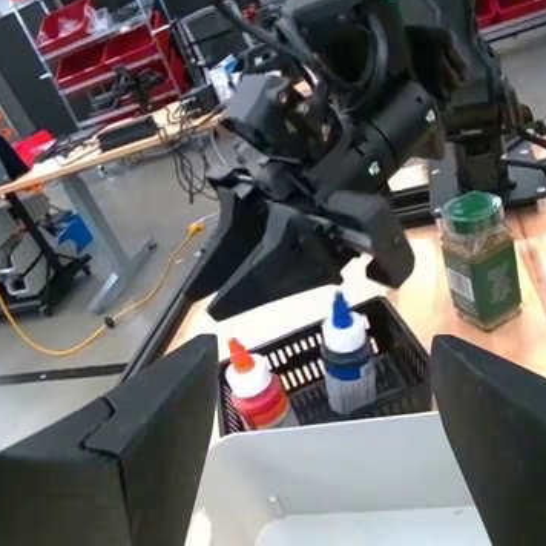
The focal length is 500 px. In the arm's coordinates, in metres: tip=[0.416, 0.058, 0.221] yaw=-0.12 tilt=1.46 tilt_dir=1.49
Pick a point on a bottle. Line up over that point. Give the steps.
Bottle: pixel (259, 401)
Spot straight below the gripper: below the picture
Offset right in the picture ~ -0.074 m
Offset up in the picture ~ 0.162 m
Picture right, in the arm's axes = (cos(yaw), sin(yaw)) = (cos(-0.12), sin(-0.12)) = (0.993, -0.120)
Picture up, in the arm's axes = (-sin(yaw), cos(yaw)) = (0.120, 0.993)
Move = offset right * picture right + offset up * picture up = -0.074 * (0.993, -0.120) + 0.162 * (0.120, 0.993) = (-0.054, 0.170) m
Goal = tip + move = (0.416, 0.058) + (-0.054, 0.170) = (0.362, 0.228) m
Length of the move = sqrt((-0.054)**2 + 0.170**2) = 0.178 m
Already lined up (within 0.02 m)? 0.178 >= 0.02, so no
